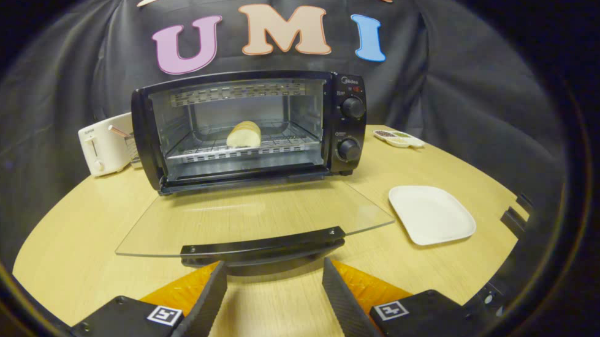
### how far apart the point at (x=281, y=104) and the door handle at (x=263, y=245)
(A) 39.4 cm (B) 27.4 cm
A

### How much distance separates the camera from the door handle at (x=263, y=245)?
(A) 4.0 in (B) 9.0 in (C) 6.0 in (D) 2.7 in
C

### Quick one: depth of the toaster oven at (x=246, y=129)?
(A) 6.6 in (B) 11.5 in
B

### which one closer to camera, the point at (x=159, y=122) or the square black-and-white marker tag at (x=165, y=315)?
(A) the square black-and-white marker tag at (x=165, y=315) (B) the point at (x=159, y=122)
A

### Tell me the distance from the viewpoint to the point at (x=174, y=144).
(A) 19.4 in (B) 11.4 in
B

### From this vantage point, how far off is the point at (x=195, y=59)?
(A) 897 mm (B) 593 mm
B

